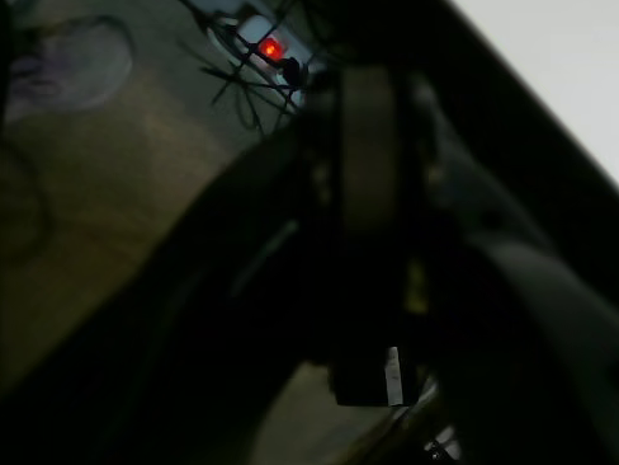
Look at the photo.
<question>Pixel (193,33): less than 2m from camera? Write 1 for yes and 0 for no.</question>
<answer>1</answer>
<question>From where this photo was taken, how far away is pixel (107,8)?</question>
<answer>Approx. 0.813m</answer>
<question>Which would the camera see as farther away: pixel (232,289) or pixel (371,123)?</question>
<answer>Pixel (371,123)</answer>
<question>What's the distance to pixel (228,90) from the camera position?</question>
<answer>Approx. 0.836m</answer>
